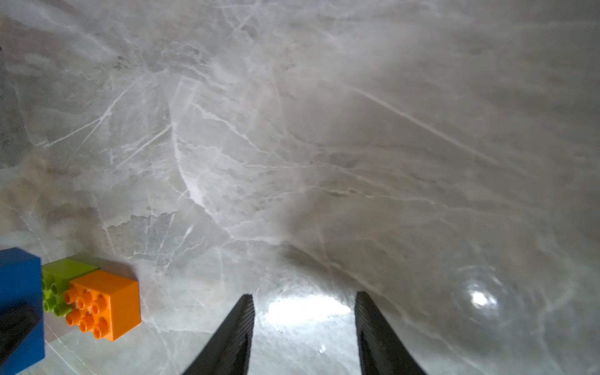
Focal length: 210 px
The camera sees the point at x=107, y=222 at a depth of 16.6 cm.
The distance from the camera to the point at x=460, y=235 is 8.7 cm.
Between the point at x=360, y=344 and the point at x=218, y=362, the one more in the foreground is the point at x=218, y=362.
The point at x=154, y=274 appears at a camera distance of 15.3 cm.
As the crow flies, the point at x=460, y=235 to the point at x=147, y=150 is 18.5 cm.
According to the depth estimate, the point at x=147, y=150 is 14.4 cm from the camera.
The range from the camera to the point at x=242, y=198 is 12.2 cm.
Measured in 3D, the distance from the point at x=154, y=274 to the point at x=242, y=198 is 9.5 cm.
